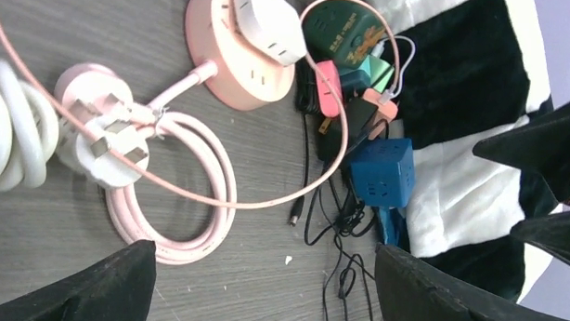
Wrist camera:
### Is the black adapter within a radius of 5 in around the gripper fingertips? (Y/N)
N

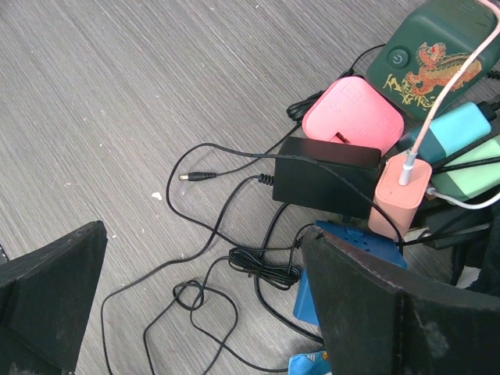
### Is the black adapter at <306, 185> within a radius of 7.1 in around the gripper fingertips? (Y/N)
Y

